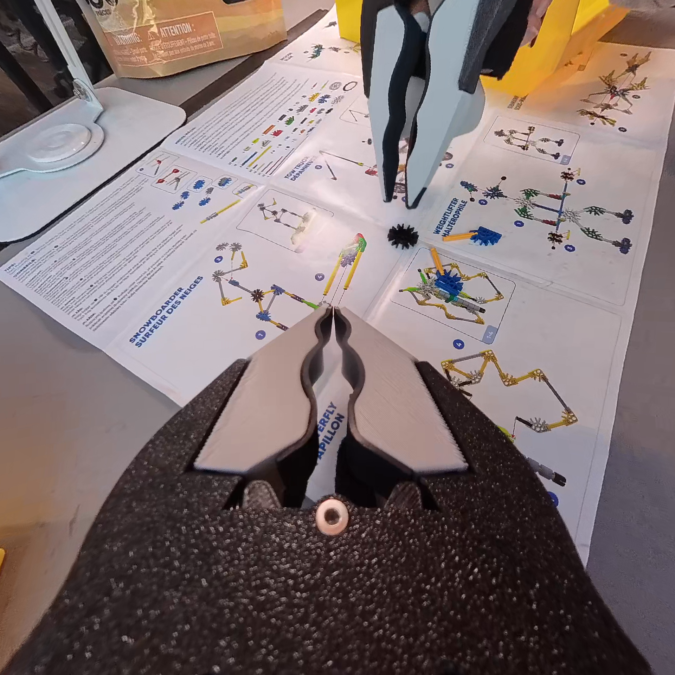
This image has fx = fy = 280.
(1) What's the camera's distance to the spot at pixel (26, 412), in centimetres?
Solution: 17.5cm
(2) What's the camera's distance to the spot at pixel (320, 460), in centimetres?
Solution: 15.3cm
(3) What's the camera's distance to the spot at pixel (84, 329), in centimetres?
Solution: 20.0cm
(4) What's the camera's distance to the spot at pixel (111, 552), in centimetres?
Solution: 5.0cm
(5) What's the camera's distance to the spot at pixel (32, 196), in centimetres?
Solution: 26.6cm
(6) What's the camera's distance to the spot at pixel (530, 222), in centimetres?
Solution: 21.8cm
